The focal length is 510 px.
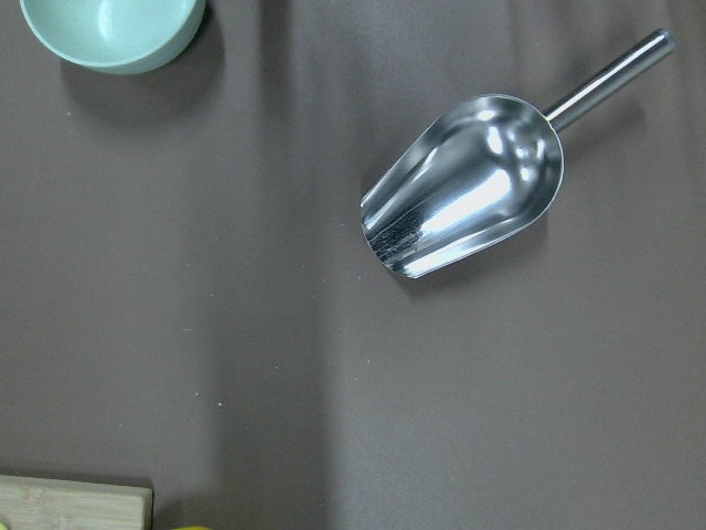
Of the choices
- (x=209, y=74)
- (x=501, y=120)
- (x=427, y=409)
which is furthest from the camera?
(x=209, y=74)

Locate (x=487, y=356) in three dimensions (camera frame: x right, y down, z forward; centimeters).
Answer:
(10.0, 7.0, 38.5)

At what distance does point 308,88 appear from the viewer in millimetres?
407

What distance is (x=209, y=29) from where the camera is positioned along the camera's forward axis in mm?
416

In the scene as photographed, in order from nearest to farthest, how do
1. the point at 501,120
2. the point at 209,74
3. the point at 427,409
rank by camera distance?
the point at 501,120
the point at 427,409
the point at 209,74

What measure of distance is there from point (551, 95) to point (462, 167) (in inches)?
3.92

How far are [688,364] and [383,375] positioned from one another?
0.225m

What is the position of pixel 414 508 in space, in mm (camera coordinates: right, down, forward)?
(45, 183, 380)

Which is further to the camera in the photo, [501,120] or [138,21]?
[138,21]

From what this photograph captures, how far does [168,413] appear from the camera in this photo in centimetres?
39.7

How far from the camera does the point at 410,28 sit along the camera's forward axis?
0.405 m

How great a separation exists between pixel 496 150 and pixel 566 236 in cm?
8.7

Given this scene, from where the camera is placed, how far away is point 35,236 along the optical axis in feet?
1.354

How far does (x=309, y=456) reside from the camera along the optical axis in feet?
1.273

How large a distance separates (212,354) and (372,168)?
192mm

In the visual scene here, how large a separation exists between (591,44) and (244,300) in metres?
0.335

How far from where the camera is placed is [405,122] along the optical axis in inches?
15.75

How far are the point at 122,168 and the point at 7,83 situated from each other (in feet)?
0.416

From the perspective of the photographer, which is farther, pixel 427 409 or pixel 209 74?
pixel 209 74

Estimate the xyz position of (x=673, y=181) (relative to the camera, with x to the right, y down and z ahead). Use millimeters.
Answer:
(241, -62, 384)

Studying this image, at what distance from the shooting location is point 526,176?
1.190ft

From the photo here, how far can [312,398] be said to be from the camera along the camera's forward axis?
0.391 metres
